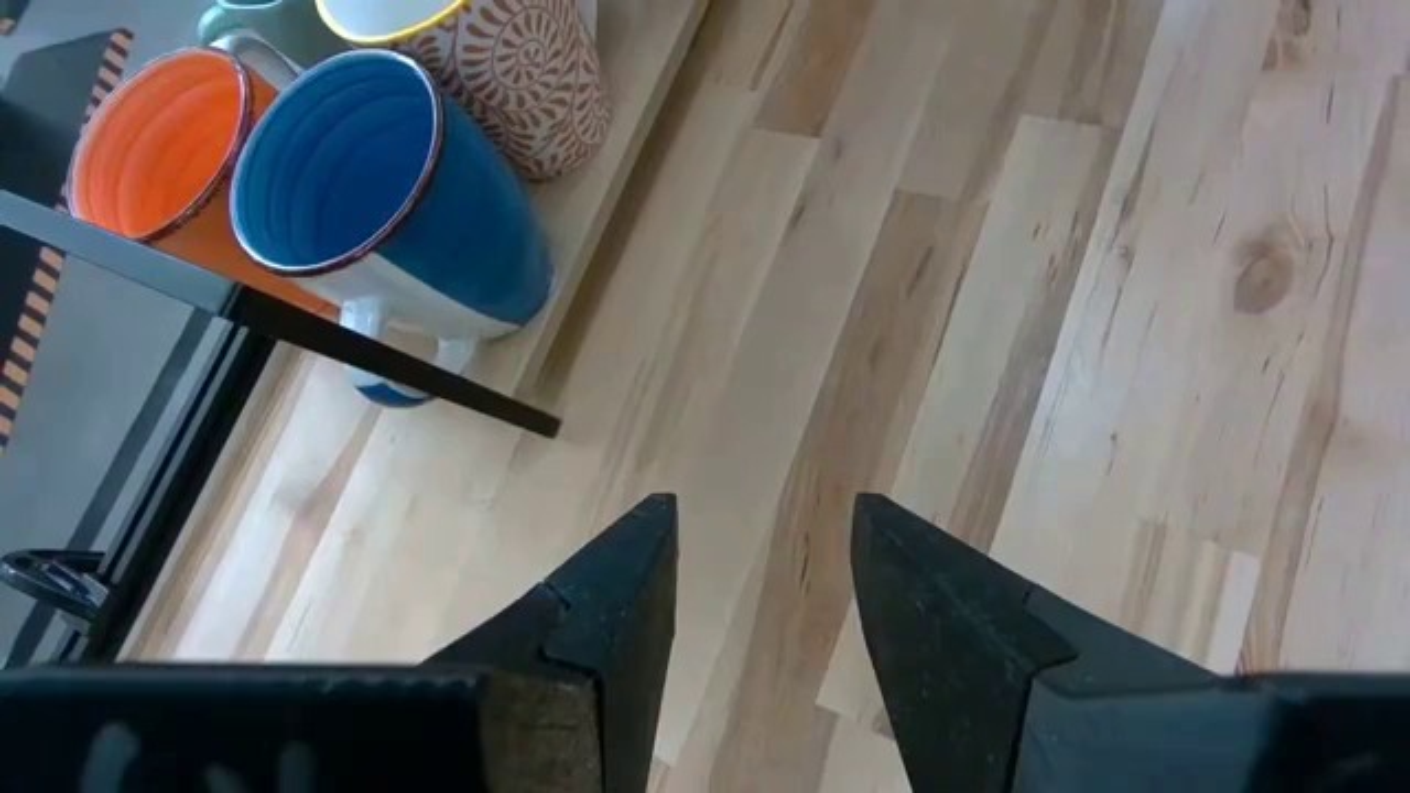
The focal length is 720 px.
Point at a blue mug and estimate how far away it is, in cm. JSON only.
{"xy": [380, 199], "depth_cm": 27.8}
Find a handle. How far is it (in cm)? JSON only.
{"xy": [364, 311], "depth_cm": 25.0}
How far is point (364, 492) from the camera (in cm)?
37.8
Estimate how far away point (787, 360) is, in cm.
33.0
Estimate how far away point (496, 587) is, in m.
0.340
